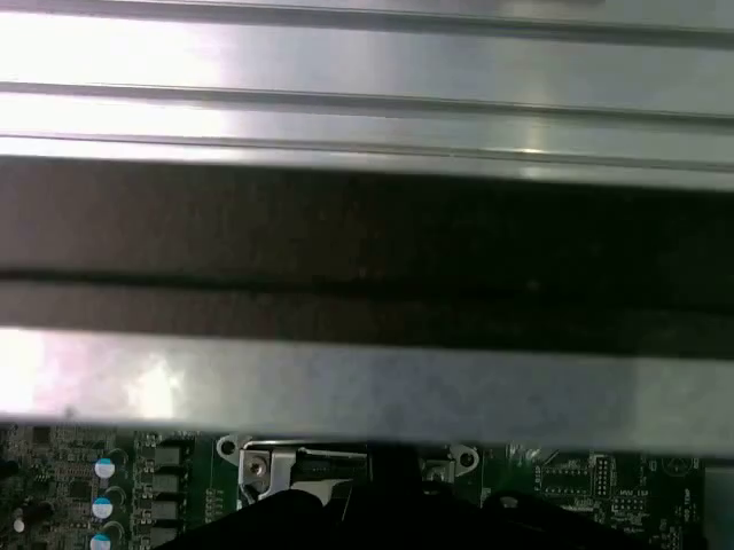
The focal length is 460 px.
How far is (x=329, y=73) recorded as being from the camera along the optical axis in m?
0.207

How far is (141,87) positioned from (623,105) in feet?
0.732

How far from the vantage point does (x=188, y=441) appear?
0.178 metres

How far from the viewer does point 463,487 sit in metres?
0.179

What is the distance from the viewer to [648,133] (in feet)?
0.696

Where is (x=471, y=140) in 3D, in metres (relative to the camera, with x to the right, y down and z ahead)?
(0.050, -0.065, 0.211)

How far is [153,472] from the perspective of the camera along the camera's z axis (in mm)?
177

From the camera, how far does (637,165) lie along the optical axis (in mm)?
214

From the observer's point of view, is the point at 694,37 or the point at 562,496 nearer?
the point at 562,496

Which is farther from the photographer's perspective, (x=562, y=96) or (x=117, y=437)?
(x=562, y=96)

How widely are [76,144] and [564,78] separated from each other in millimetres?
229

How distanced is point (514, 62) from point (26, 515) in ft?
0.911

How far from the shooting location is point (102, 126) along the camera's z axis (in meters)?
0.209

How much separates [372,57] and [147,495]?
0.209m

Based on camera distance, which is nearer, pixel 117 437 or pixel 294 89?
pixel 117 437

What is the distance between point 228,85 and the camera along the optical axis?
20.8 cm

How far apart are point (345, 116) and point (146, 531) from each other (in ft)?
0.634

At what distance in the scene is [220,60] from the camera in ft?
0.679

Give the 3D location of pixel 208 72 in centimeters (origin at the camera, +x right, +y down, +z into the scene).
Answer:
(-7.2, -9.5, 20.7)

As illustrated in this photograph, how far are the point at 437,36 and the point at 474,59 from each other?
20 millimetres

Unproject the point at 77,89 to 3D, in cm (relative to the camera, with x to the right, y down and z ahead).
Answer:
(-13.2, -8.7, 20.7)
